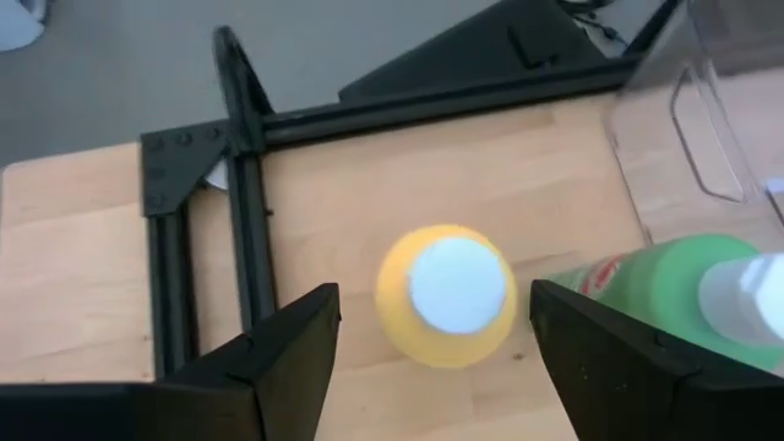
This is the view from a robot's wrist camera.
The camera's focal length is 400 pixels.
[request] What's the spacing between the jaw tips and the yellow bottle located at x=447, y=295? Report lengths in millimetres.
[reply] ~7 millimetres
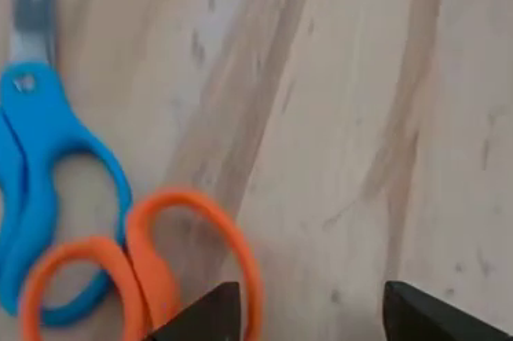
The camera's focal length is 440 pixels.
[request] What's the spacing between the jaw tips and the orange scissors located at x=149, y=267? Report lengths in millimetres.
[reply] ~40 millimetres
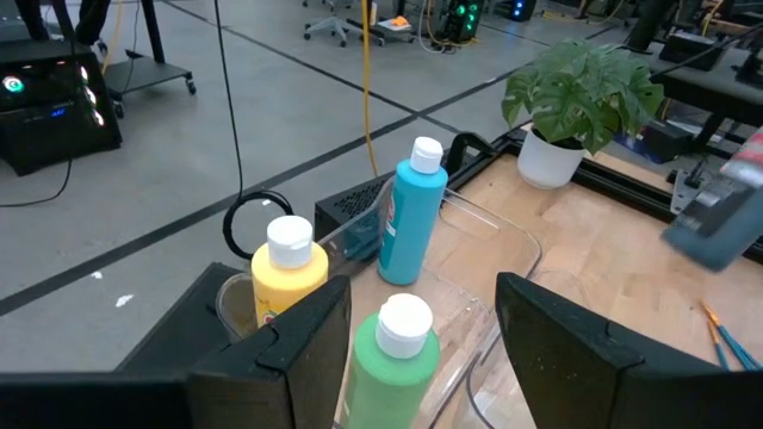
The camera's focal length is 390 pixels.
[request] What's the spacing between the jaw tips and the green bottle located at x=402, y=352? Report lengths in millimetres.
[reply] ~101 millimetres
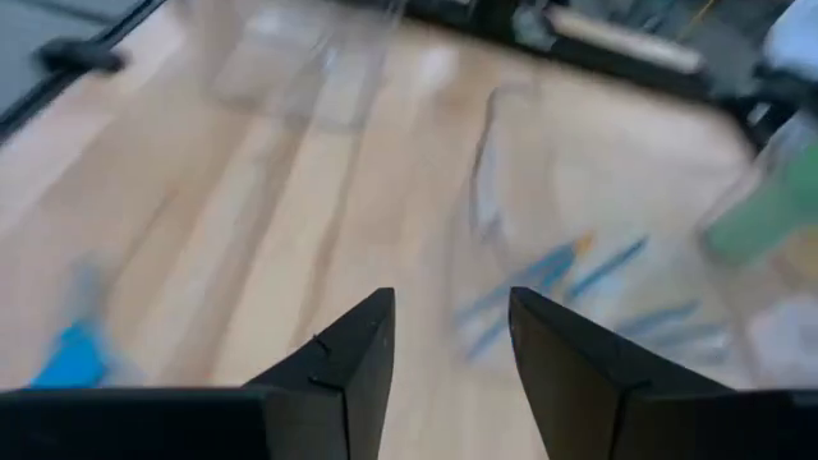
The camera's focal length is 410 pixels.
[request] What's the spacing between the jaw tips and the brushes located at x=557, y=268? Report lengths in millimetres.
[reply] ~243 millimetres
